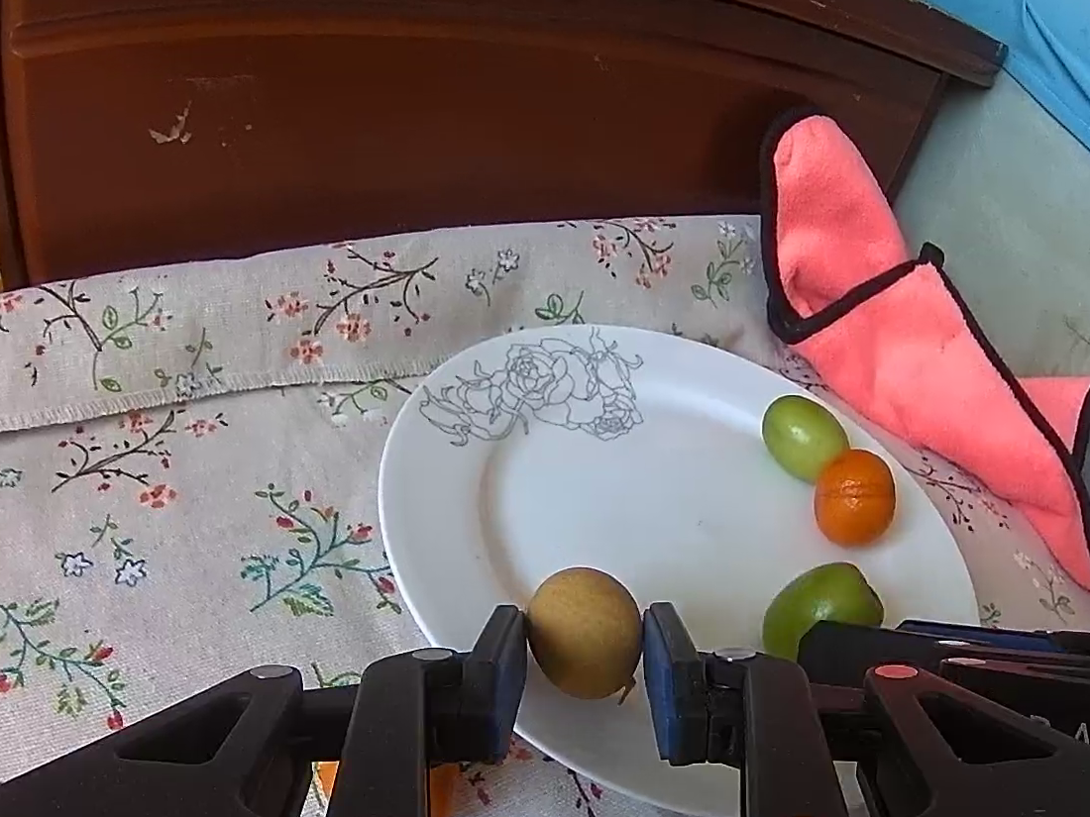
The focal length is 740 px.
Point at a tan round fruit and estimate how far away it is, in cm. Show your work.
Location: (581, 611)
Edges: (584, 567), (584, 698)
Size in the image = 698 - 567 = 131 px
Real size: about 2.6 cm
Depth = focal length * real size / size in the image = 740 * 2.6 / 131 = 14.7 cm
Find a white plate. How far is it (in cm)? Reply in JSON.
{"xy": [548, 451], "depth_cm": 24.8}
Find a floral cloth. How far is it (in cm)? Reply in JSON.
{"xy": [91, 500], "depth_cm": 18.6}
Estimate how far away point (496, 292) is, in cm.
27.1
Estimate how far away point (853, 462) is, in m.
0.247
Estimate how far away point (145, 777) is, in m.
0.062
